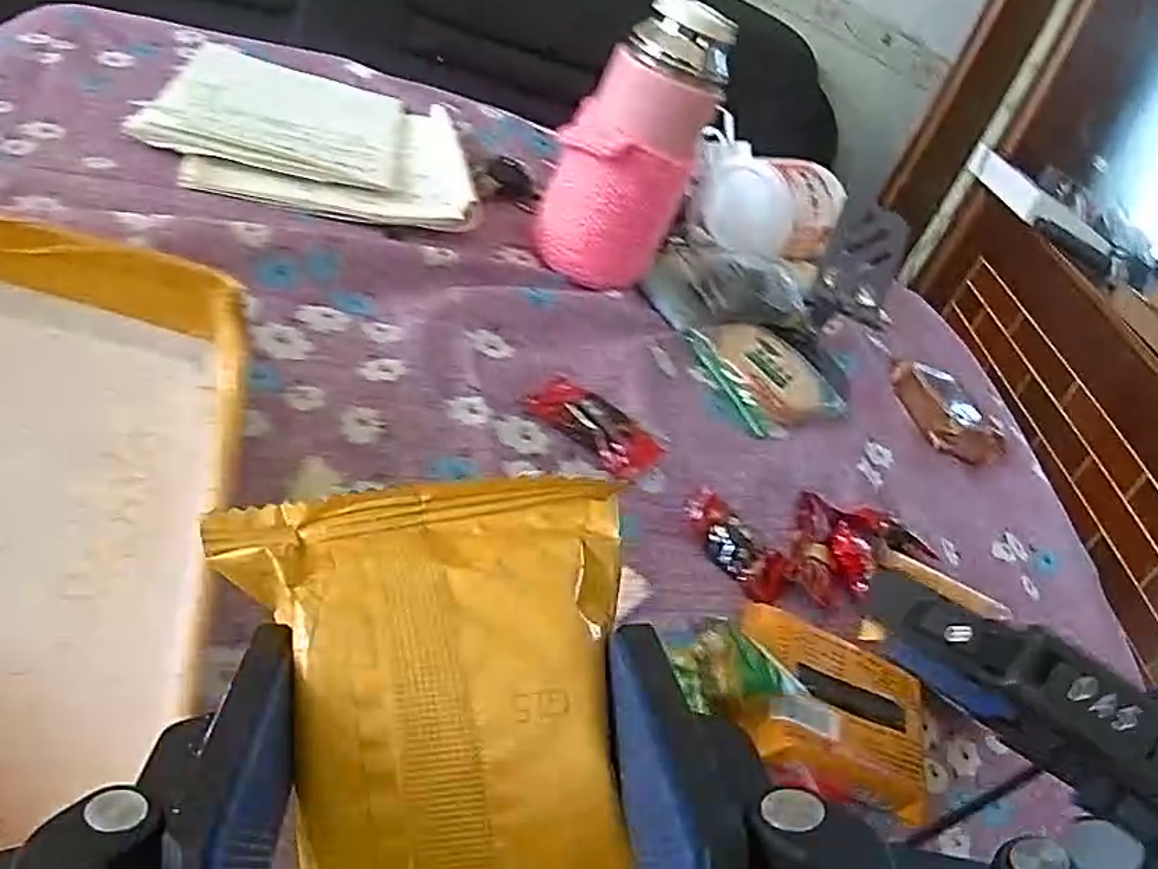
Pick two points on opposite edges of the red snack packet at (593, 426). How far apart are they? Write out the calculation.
Physical span ≈ 6.4 cm
Endpoints: (542, 387), (648, 467)
Span in the image = √((648 − 542)² + (467 − 387)²) = 133 px
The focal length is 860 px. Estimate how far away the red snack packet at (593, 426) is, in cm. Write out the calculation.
Distance = focal length × physical span / span in the image = 860 × 6.4 / 133 = 41.4 cm
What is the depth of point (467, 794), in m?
0.102
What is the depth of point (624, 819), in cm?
9.8
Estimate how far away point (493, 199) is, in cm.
57.0
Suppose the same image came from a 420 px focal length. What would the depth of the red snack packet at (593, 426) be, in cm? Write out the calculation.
Distance = focal length × physical span / span in the image = 420 × 6.4 / 133 = 20.2 cm
